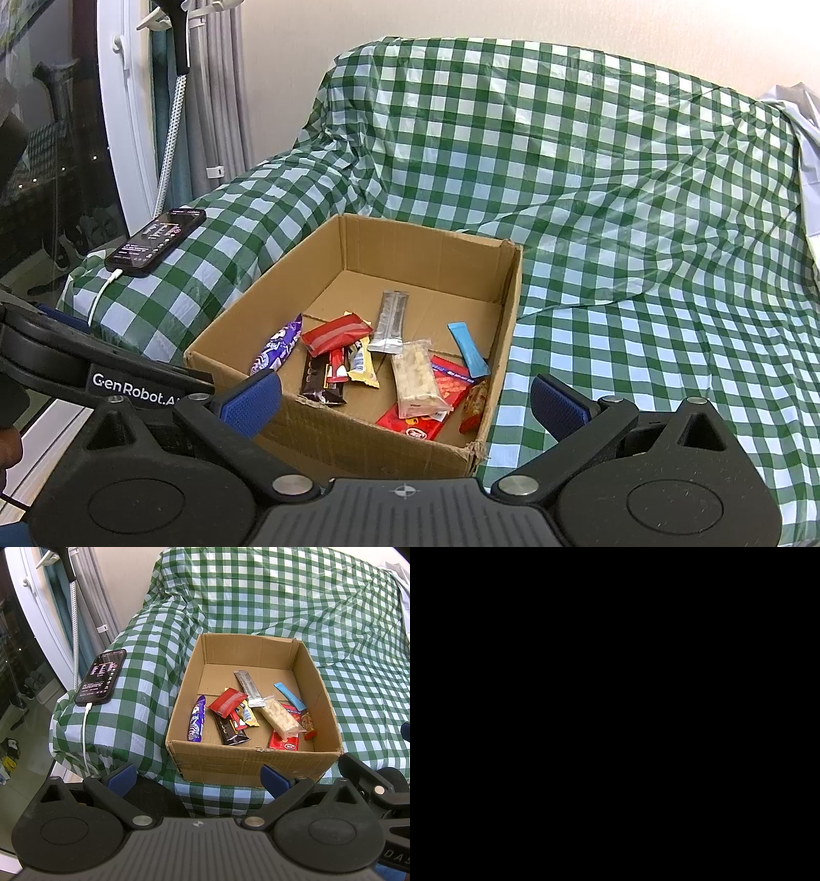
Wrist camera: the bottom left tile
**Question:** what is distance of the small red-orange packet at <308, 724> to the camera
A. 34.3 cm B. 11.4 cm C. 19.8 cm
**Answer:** A

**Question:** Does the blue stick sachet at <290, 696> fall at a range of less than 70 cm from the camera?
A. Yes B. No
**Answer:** A

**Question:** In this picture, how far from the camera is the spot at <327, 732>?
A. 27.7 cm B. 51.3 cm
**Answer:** A

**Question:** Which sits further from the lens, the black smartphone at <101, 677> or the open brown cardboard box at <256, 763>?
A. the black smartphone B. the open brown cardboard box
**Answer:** A

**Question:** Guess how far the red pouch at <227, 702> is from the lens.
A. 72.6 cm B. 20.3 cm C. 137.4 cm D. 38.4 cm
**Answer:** D

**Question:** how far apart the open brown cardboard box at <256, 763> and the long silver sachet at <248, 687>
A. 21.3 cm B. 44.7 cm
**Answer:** A

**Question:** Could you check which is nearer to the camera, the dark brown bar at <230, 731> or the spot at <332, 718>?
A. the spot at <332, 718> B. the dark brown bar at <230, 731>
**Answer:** A

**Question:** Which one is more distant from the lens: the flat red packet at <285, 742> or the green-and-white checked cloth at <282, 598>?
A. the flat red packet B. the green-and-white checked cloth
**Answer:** B

